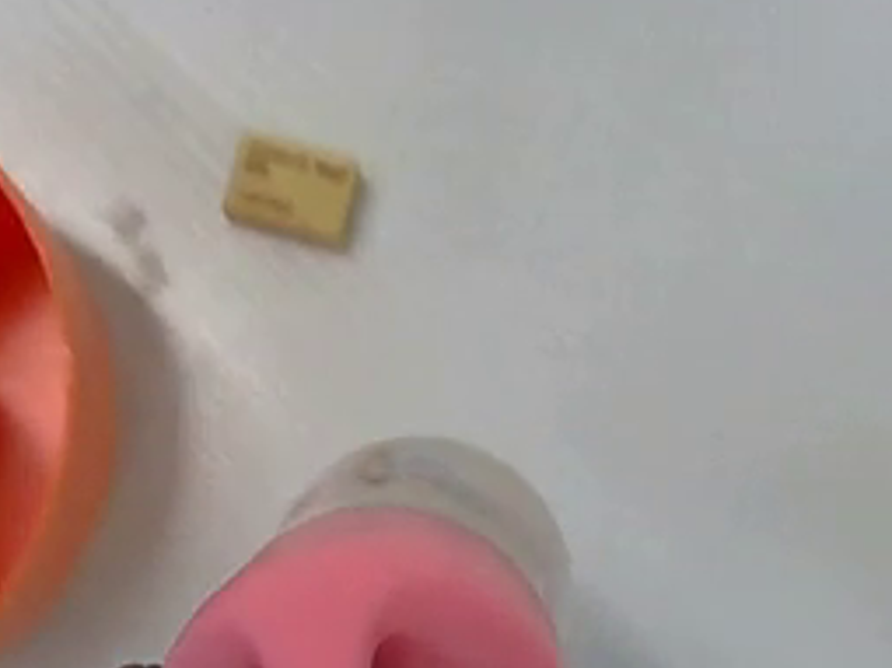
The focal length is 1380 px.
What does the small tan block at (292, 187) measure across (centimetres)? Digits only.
3.3
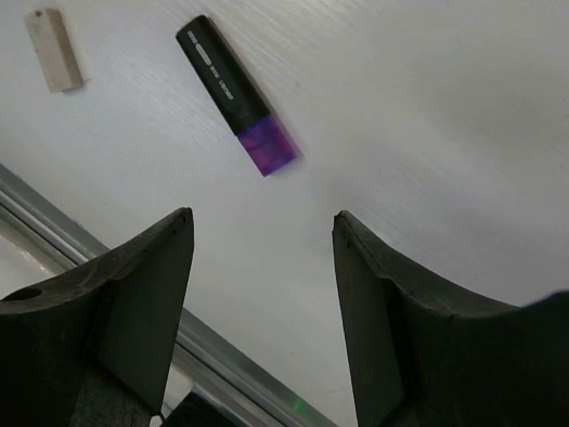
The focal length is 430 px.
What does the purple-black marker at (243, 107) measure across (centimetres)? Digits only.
2.5
